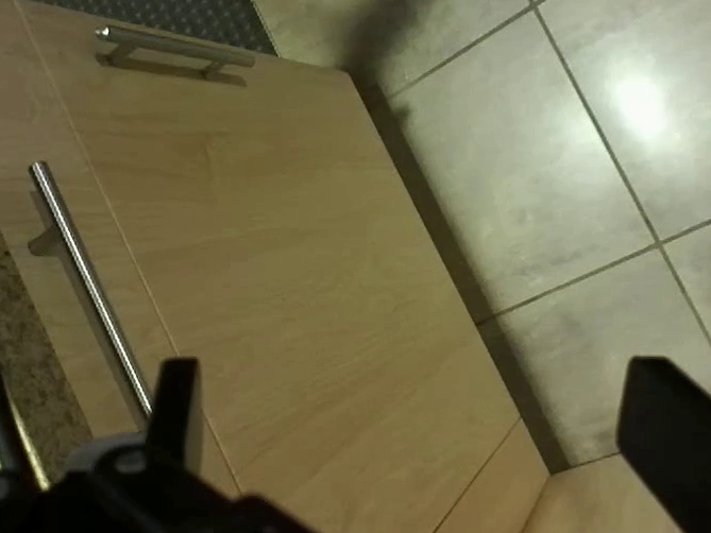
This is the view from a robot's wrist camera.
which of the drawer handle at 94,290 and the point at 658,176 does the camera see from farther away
The point at 658,176

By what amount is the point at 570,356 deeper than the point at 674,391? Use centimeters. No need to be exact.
93 cm

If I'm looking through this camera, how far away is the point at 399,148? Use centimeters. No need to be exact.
115 cm

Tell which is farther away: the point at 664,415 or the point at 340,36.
The point at 340,36

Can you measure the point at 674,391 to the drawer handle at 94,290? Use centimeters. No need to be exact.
34 cm

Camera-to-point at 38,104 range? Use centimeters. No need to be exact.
50 cm

